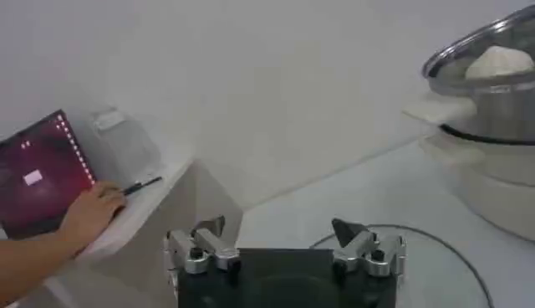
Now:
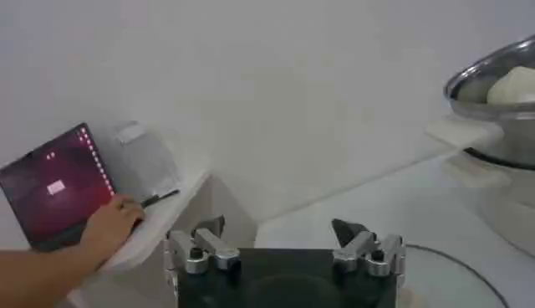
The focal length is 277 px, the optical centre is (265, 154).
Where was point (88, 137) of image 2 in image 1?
[65, 125]
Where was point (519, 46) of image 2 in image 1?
[494, 27]
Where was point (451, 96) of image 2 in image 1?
[430, 75]
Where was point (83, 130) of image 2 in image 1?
[59, 117]
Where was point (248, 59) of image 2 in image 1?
[229, 42]
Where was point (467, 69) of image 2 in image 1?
[446, 49]
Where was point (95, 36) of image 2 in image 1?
[68, 17]
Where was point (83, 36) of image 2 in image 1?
[54, 17]
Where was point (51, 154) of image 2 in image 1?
[26, 143]
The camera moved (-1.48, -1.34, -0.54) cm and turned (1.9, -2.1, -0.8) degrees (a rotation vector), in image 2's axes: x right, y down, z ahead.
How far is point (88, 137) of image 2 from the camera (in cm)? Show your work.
In image 1: (65, 125)
Lens distortion: small
Without the rotation = (65, 125) rotated by (-1.9, 2.1, 0.8) degrees = (81, 132)
Parallax in x = 81 - 88 = -7 px, too small to triangulate
Estimated depth ≈ 72.2 cm
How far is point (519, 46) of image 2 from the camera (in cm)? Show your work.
In image 1: (494, 27)
Lens distortion: small
Without the rotation = (494, 27) rotated by (-1.9, 2.1, 0.8) degrees = (510, 37)
Parallax in x = 510 - 519 = -9 px, too small to triangulate
Estimated depth ≈ 40.6 cm
